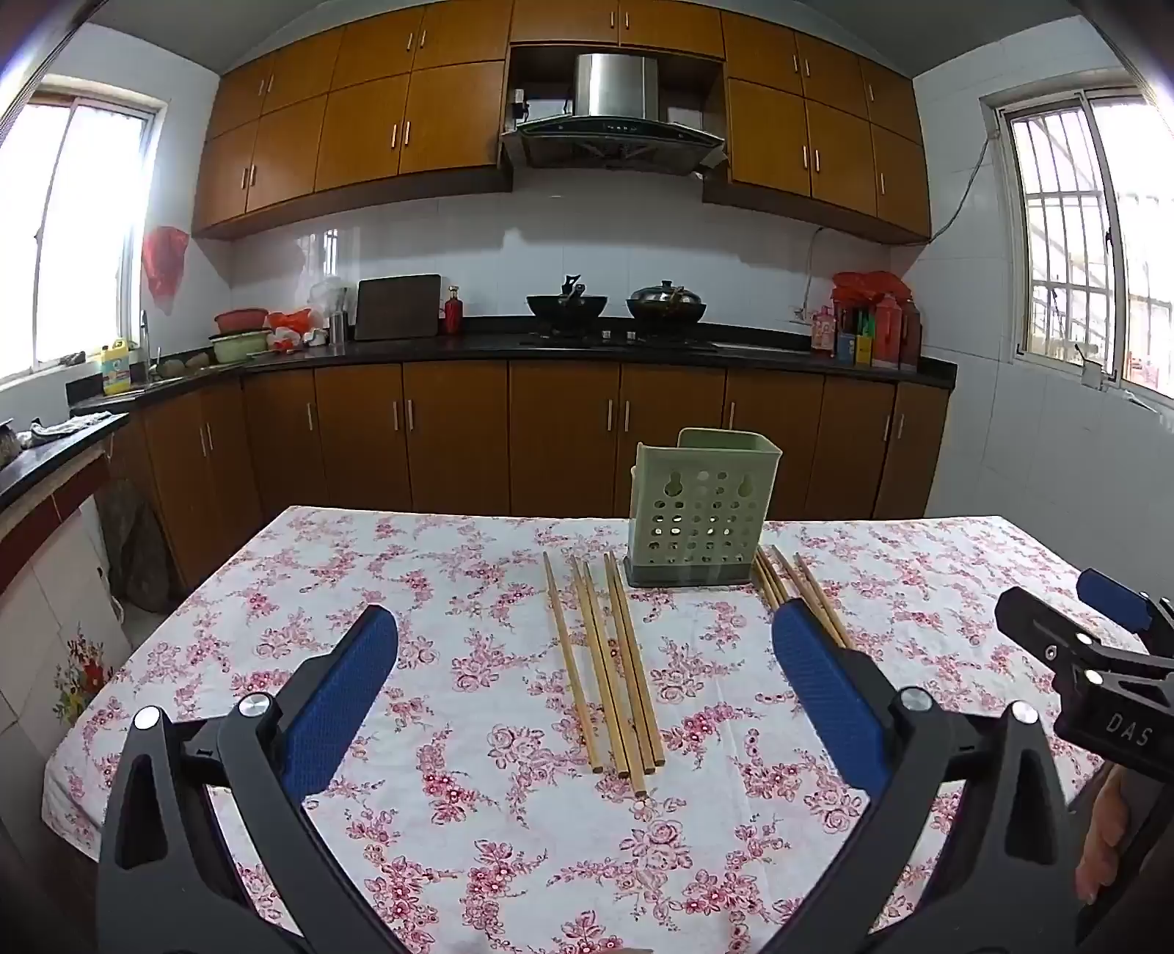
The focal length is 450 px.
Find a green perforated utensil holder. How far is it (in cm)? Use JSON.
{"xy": [694, 509], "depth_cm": 40.1}
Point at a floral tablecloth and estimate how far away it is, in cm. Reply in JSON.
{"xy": [469, 843], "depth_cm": 17.6}
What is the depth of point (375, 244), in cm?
179.3
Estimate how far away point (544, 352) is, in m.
1.466
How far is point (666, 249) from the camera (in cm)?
186.5
